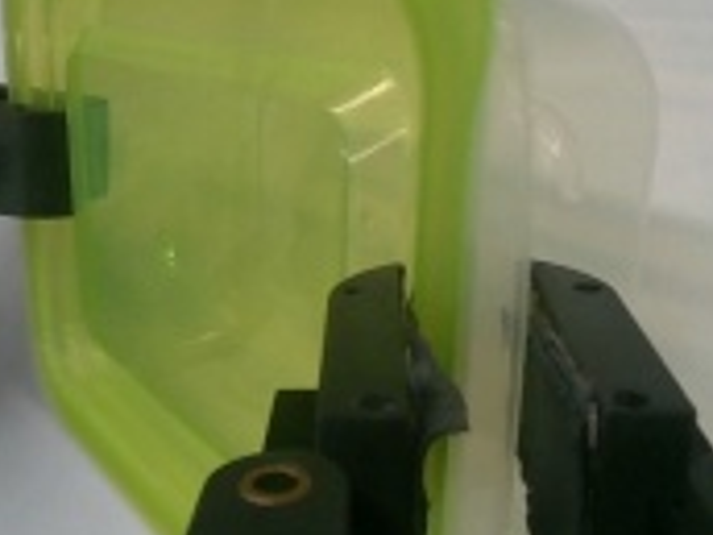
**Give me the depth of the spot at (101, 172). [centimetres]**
Estimated at 21.0 cm.

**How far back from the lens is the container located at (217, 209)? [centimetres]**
19.2 cm from the camera.

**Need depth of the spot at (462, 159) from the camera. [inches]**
Looks like 3.4 in.

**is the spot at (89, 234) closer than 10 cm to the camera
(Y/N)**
N

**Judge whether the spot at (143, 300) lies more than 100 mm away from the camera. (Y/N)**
Y

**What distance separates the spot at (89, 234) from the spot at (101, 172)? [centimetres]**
roughly 2.2 cm

